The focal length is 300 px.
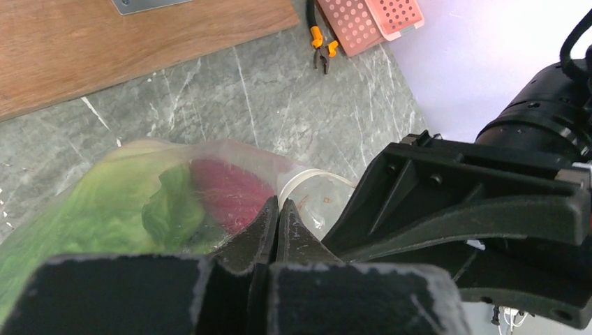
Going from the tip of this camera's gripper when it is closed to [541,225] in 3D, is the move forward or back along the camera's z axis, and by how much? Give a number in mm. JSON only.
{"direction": "back", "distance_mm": 34}

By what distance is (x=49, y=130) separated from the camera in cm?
28.1

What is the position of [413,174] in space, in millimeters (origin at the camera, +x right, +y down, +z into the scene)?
(66, 3, 167)

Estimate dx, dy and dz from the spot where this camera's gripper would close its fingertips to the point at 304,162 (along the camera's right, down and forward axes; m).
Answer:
(0.020, -0.027, 0.318)

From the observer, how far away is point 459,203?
0.133 metres

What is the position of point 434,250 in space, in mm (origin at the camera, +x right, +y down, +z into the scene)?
(82, 48, 177)

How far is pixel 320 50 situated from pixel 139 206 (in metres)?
0.385

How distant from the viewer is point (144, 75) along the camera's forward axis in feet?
1.120

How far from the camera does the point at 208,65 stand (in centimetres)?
39.5

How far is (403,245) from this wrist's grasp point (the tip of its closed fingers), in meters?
0.062

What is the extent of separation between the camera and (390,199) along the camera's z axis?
6.43 inches

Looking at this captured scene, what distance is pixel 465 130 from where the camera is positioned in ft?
2.324

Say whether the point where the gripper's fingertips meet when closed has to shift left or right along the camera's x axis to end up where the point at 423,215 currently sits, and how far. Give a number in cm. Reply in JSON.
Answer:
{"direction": "right", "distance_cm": 7.1}

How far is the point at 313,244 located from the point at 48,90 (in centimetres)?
31.4

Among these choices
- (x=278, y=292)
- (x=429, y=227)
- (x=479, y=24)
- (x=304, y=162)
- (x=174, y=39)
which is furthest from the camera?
(x=479, y=24)

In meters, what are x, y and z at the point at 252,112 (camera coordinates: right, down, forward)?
(-0.060, -0.081, 0.425)

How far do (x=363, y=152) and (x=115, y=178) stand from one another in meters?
0.403

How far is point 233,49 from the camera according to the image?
425mm

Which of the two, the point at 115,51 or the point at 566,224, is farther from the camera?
the point at 115,51

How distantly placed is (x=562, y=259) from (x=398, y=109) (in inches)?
21.97

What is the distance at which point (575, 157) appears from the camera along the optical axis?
0.152 metres

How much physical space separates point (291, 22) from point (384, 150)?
38.7cm

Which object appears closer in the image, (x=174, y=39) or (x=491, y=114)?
(x=174, y=39)

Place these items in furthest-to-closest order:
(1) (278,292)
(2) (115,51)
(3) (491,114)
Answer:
(3) (491,114) > (2) (115,51) > (1) (278,292)

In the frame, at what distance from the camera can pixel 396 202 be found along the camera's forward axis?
6.47 inches

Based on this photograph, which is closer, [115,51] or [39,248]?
[39,248]

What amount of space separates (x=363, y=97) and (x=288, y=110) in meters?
0.195
